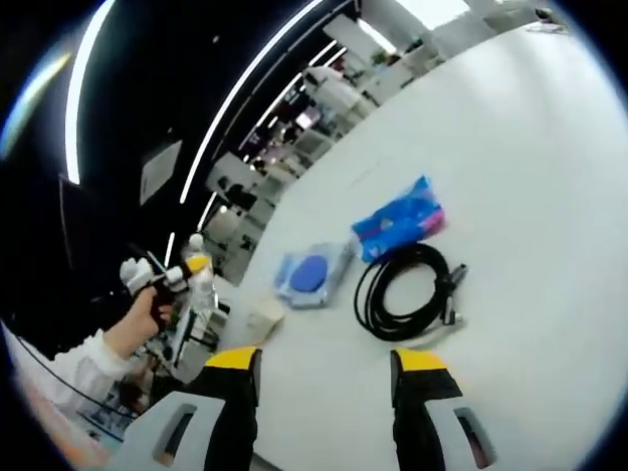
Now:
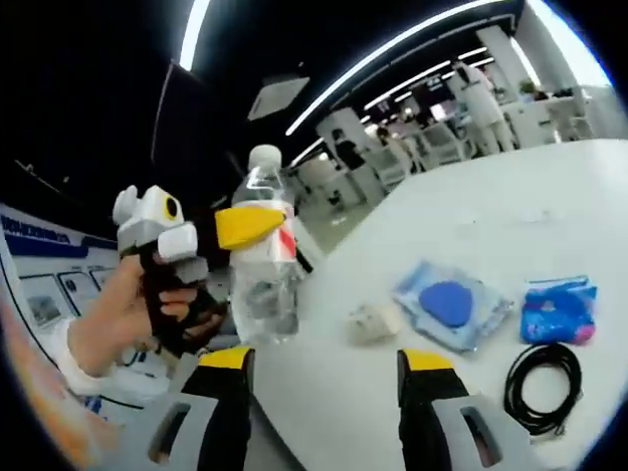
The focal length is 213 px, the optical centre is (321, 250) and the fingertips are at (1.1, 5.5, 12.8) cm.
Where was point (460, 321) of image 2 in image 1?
[319, 282]
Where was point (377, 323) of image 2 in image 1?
[259, 319]
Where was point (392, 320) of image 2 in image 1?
[271, 310]
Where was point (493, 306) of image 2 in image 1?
[339, 255]
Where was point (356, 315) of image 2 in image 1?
[246, 320]
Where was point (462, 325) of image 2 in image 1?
[321, 284]
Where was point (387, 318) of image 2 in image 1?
[263, 310]
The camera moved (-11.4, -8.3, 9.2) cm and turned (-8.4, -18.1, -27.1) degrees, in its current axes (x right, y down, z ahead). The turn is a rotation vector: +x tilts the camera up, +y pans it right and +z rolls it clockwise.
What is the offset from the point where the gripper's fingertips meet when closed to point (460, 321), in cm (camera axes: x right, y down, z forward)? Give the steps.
In image 1: (319, 282)
Lens distortion: too large to triangulate
Depth ~ 25.0 cm
Right of the camera ~ 20.3 cm
Down from the camera ~ 10.5 cm
From the fingertips = (right, down, depth) - fingertips = (20.3, 10.5, 25.0) - (1.1, 5.5, 12.8) = (19.2, 5.0, 12.2) cm
Would closing now pinch that exact spot? no
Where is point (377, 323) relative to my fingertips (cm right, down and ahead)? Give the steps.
In image 1: (259, 319)
Lens distortion: too large to triangulate
Depth ~ 30.6 cm
Right of the camera ~ 8.6 cm
Down from the camera ~ 11.4 cm
From the fingertips = (right, down, depth) - fingertips = (8.6, 11.4, 30.6) - (1.1, 5.5, 12.8) = (7.5, 5.9, 17.8) cm
Would closing now pinch that exact spot? no
